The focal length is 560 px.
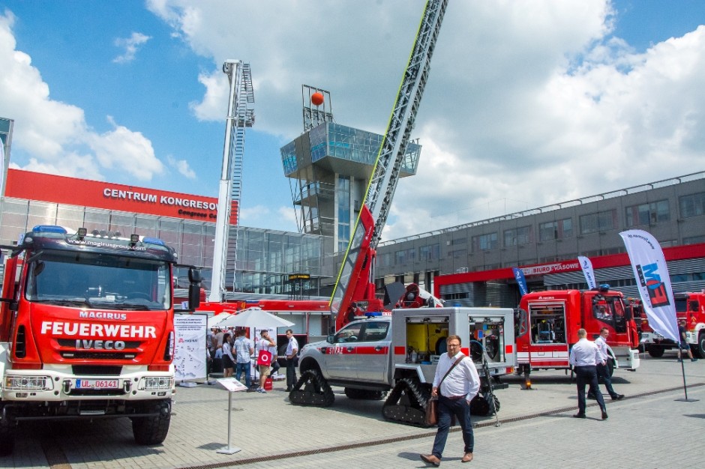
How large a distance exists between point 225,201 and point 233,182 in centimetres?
371

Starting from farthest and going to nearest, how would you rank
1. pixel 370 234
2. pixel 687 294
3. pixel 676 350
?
pixel 676 350 → pixel 687 294 → pixel 370 234

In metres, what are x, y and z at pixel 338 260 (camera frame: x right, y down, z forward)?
(-1.37, 2.56, 54.94)

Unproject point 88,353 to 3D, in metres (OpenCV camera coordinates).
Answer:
(-3.62, 1.63, 7.59)

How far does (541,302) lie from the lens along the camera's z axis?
57.5 ft

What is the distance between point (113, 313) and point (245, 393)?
27.0ft

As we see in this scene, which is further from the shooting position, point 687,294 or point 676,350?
point 676,350

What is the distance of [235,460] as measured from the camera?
7.71 m

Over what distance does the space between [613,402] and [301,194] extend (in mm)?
55791

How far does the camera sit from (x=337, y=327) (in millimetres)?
19219

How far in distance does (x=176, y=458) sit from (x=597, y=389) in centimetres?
778

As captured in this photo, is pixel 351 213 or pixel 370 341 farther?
pixel 351 213

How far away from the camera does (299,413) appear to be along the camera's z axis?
11.8m

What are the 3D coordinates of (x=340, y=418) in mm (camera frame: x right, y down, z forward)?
(-250, 3720, 11219)

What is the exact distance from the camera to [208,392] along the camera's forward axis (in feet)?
50.1

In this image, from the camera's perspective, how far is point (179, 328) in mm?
16656

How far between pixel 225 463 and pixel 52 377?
2548mm

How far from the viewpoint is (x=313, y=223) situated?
2571 inches

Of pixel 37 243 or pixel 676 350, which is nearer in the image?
pixel 37 243

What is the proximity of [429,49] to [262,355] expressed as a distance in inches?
513

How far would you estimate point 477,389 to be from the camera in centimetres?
764

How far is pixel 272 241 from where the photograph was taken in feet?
172

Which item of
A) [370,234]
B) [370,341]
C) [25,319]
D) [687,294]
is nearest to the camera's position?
[25,319]
